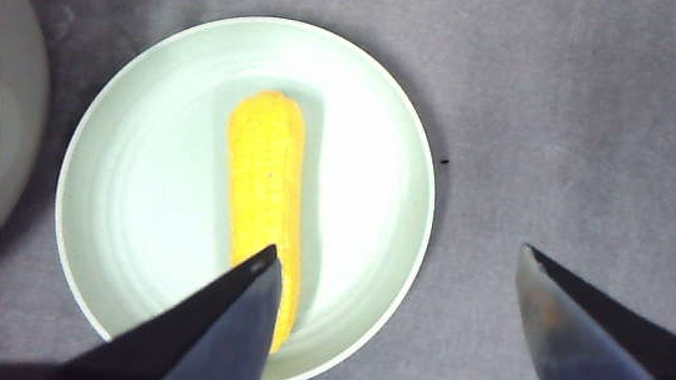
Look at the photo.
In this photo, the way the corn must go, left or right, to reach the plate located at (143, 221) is left.
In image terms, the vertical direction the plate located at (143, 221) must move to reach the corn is up.
